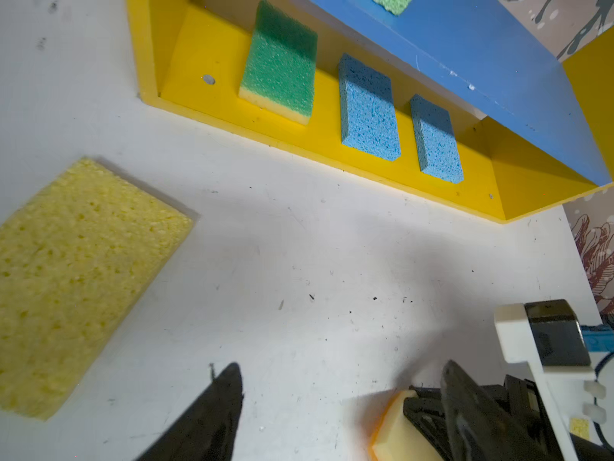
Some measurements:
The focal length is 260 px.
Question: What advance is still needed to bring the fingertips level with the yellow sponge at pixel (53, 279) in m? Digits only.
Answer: 0.057

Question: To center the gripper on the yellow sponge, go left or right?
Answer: left

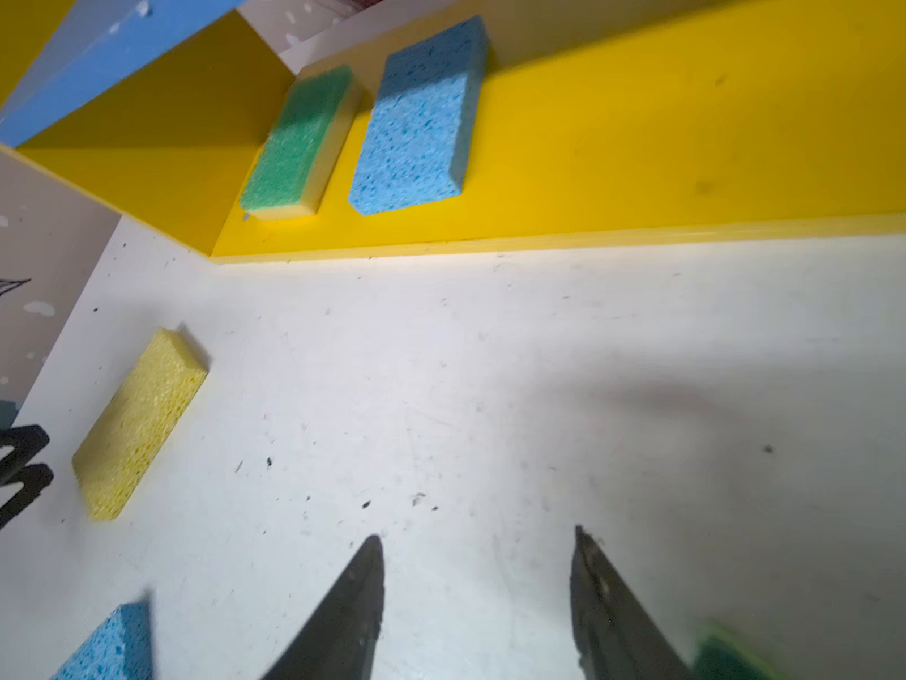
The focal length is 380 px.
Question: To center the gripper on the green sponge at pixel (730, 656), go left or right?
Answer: right

